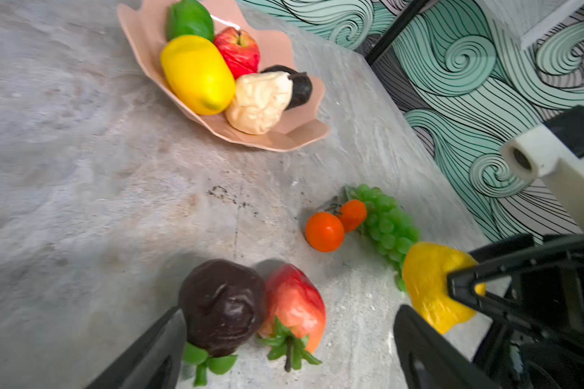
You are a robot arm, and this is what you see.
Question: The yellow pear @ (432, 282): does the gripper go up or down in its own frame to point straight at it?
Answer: Down.

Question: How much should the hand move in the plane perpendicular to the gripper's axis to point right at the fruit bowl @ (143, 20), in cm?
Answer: Left: 14.9 cm / up: 10.3 cm.

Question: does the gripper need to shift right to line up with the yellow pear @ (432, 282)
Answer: Yes.

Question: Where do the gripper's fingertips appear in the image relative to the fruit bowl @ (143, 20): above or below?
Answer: Below.

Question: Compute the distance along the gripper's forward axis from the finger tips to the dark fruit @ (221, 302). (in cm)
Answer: 4.4 cm.

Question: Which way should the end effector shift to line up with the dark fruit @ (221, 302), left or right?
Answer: Left.

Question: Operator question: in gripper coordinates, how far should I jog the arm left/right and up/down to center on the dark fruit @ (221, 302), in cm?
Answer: Left: 4.1 cm / down: 4.9 cm.

